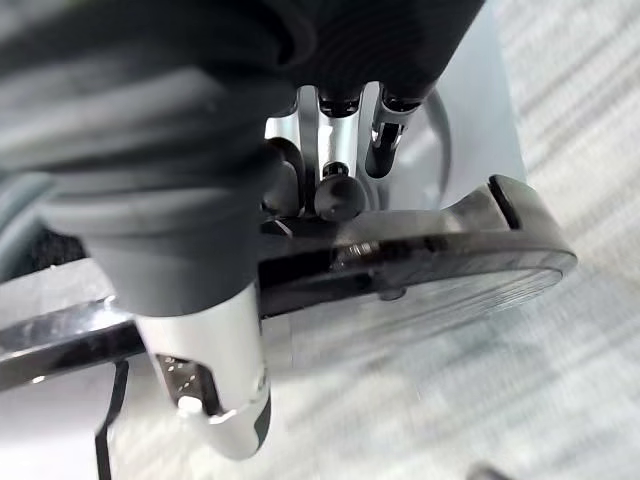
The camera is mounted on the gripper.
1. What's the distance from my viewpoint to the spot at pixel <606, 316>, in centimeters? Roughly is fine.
About 40 centimeters.
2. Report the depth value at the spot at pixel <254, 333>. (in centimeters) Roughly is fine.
About 8 centimeters.
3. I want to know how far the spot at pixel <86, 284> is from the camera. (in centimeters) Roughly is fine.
About 10 centimeters.
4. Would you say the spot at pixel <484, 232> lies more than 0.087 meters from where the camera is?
Yes.
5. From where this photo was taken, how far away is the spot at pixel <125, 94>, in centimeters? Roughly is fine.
About 4 centimeters.
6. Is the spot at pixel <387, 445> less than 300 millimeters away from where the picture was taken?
No.
